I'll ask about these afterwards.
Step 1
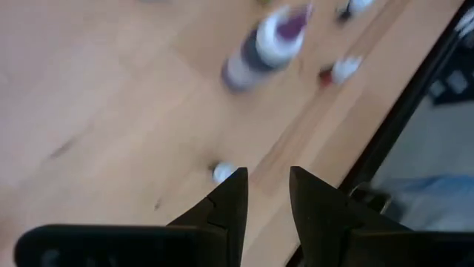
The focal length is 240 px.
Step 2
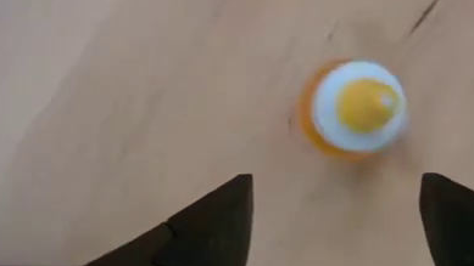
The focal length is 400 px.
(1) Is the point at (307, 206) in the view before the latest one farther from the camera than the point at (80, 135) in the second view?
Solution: no
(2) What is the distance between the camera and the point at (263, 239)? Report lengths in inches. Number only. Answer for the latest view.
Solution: 8.2
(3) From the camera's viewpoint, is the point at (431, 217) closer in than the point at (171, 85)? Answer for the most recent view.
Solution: yes
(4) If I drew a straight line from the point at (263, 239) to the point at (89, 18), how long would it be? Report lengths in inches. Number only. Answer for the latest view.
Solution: 5.8
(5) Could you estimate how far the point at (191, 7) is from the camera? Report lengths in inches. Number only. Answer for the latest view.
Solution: 8.2
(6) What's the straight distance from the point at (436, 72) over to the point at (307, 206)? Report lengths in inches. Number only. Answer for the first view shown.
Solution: 13.6
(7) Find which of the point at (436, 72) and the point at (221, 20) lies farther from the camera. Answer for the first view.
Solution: point at (436, 72)
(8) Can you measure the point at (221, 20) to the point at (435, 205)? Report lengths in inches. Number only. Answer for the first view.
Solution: 13.4
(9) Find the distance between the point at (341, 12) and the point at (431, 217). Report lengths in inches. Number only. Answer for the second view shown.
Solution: 5.5
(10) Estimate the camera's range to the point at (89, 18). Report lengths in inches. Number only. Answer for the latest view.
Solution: 8.4
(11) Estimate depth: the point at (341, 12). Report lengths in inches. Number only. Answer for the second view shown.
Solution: 7.9
